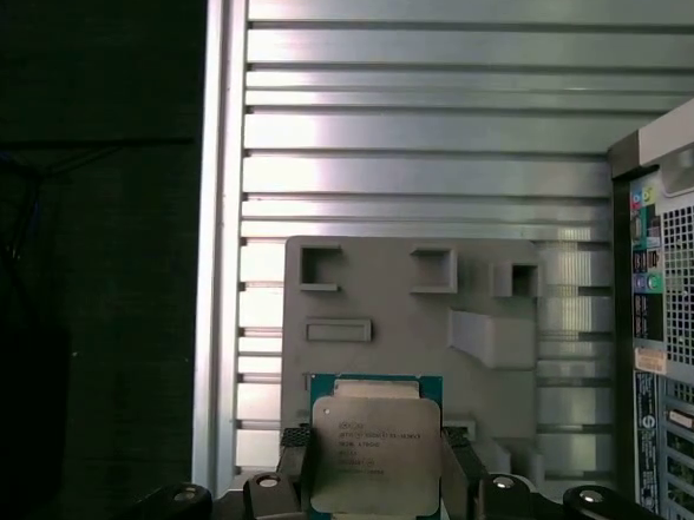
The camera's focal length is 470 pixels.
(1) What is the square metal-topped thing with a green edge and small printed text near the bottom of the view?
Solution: A computer processor (CPU)
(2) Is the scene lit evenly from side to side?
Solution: No, the left side is very dark while the metal surface has bright reflections.
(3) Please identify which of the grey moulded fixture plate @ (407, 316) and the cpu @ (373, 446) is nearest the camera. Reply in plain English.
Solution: The cpu is the nearer one.
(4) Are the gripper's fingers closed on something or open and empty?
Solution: The gripper is closed around the sides of a processor.
